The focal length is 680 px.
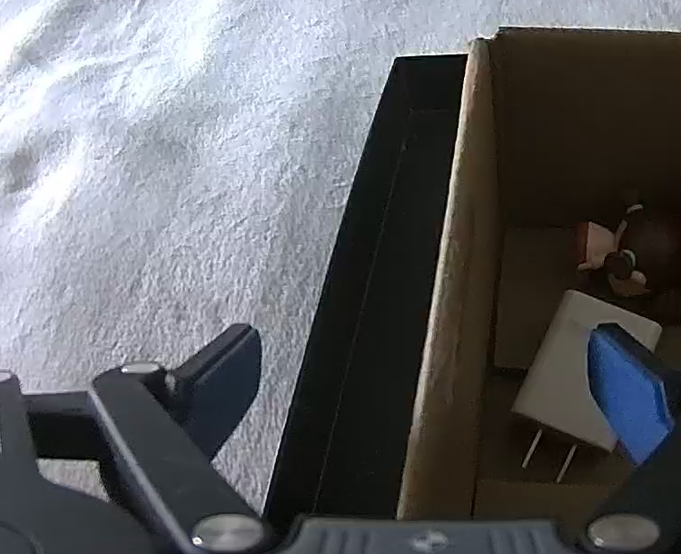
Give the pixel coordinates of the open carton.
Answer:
[467,260]

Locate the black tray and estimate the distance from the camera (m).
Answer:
[385,205], 0.303 m

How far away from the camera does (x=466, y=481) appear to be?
0.190 meters

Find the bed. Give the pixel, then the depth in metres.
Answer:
[181, 78], 0.451 metres

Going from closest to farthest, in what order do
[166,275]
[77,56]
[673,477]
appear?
[673,477], [166,275], [77,56]

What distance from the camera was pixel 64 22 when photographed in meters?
0.574

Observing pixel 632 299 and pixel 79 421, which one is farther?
pixel 632 299

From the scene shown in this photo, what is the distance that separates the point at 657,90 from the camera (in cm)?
20.9

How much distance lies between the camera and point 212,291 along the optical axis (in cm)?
30.6

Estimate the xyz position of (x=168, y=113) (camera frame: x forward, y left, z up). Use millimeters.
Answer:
(419, 113, 102)

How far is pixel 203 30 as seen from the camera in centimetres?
49.4

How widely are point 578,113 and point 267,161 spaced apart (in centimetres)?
18.2

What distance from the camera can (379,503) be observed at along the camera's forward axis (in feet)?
0.734

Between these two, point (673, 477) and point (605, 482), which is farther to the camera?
point (605, 482)

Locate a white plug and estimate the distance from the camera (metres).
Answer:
(571, 378), 0.209 metres

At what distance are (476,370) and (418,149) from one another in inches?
6.07

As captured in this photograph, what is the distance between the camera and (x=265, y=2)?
0.503 meters

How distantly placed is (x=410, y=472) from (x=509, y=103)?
5.87 inches

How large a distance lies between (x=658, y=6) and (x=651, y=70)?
0.783 feet

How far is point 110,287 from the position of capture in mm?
323

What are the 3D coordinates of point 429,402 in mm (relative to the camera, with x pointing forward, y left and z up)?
(138, -18, -26)
